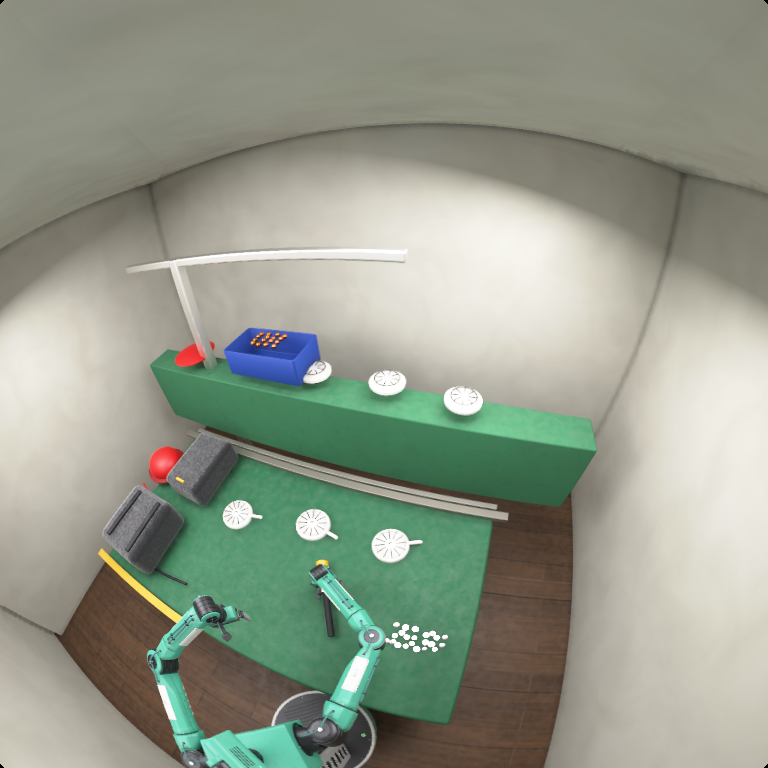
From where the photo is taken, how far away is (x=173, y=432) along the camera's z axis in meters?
2.771

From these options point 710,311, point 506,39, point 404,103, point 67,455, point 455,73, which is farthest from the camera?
point 67,455

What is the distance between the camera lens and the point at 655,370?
138.9 cm

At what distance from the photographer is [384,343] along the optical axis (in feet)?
7.392

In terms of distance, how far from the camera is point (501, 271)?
1.690 meters

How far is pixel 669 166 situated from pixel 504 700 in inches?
124.91

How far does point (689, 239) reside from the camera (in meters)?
1.001

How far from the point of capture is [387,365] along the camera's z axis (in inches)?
93.16

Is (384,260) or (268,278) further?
(268,278)

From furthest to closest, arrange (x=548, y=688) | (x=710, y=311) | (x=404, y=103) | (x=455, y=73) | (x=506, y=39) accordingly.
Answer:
(x=548, y=688) > (x=710, y=311) > (x=404, y=103) > (x=455, y=73) > (x=506, y=39)

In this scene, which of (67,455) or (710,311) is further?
(67,455)

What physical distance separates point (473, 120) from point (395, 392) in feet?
4.452

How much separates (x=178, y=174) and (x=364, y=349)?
81.04 inches

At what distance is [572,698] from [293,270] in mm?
3340

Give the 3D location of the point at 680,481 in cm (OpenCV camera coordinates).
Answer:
(134.1, 44.1, 99.1)

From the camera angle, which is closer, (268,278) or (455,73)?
(455,73)

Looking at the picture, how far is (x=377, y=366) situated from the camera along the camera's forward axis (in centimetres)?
240.1

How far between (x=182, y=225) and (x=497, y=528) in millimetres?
3497

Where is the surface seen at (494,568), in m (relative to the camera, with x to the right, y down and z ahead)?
(0.800, 1.335, 2.004)

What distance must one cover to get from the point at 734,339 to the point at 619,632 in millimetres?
1483

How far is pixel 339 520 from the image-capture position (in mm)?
1636

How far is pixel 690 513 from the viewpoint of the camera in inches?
33.65

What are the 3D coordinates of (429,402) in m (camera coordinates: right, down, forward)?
(0.224, 0.091, 1.589)
